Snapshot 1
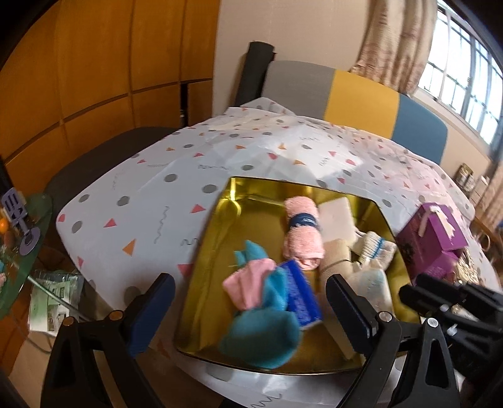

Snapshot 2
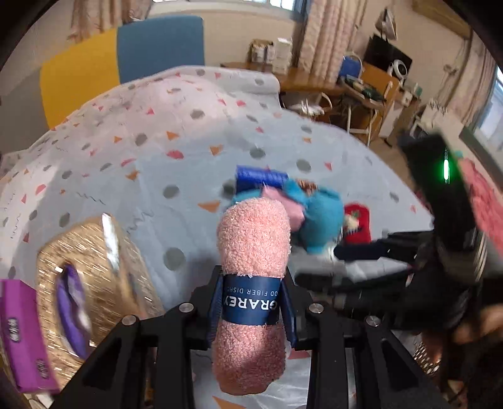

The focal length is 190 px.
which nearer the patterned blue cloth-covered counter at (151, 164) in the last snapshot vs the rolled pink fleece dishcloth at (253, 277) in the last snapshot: rolled pink fleece dishcloth
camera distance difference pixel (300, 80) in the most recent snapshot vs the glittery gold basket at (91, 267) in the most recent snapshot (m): 0.641
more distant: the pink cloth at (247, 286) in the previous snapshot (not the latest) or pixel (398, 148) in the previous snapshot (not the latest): pixel (398, 148) in the previous snapshot (not the latest)
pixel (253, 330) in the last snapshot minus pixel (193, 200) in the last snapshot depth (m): -0.204
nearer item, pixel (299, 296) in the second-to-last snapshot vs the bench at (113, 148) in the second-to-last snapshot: pixel (299, 296) in the second-to-last snapshot
